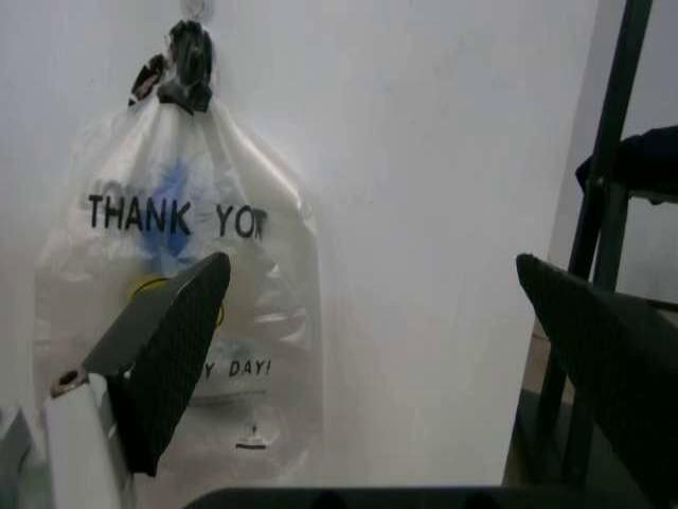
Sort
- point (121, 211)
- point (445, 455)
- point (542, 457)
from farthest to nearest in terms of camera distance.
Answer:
point (542, 457) > point (445, 455) > point (121, 211)

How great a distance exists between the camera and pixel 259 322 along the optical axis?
414mm

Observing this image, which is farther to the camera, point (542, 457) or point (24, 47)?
point (542, 457)

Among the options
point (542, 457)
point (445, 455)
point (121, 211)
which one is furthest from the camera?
point (542, 457)

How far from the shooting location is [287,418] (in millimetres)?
426

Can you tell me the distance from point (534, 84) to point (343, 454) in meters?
0.46

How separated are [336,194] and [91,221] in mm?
295

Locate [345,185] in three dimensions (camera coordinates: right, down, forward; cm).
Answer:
(1.4, -7.0, 45.4)

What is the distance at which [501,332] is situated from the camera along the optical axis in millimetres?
495

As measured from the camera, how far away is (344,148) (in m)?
0.45

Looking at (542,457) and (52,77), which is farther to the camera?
(542,457)

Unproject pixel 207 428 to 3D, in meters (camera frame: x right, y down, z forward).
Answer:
(-0.153, 0.154, 0.409)

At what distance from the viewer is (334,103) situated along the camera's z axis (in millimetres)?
441

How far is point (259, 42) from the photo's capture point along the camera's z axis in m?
0.43

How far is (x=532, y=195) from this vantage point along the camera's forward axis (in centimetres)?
47.4

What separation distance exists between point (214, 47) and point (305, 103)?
4.81 inches

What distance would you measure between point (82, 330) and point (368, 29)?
17.45 inches

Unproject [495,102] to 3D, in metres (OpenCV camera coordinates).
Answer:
(0.212, -0.153, 0.454)

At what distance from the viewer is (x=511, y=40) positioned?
444 mm

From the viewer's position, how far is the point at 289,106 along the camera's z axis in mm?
438

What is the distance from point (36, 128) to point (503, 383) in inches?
26.67

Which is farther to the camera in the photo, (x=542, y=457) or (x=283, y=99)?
(x=542, y=457)

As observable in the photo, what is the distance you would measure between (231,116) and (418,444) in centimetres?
43.2
